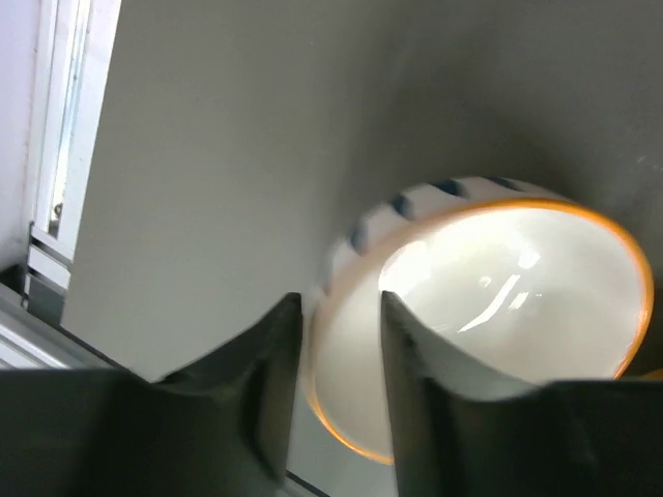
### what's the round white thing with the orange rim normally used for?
it's normally used for holding food like soup or cereal.

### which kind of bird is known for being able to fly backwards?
the hummingbird

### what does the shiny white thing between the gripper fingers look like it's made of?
glazed ceramic, by the look of it

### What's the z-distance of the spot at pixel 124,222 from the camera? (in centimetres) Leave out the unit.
22.4

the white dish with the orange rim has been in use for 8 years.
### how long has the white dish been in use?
8 years

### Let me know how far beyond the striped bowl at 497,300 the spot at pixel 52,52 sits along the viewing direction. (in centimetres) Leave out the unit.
6.0

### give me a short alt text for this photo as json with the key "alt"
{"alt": "a white bowl with an orange rim on a grey surface, seen past dark gripper fingers"}

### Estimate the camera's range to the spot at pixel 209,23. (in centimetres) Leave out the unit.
16.3

